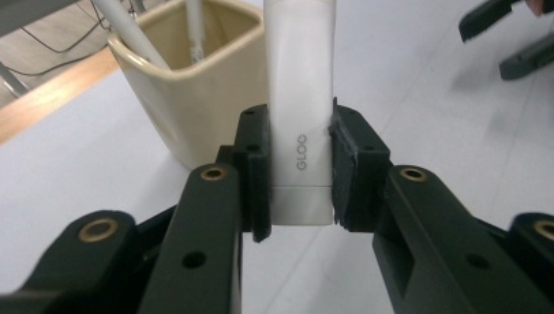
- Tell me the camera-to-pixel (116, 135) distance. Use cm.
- About 27.9 centimetres
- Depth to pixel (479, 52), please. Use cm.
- About 31.2 centimetres
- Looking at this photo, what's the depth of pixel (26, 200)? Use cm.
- About 24.2 centimetres
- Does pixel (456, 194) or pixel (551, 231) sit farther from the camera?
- Pixel (456, 194)
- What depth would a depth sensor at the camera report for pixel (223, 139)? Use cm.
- About 18.9 centimetres
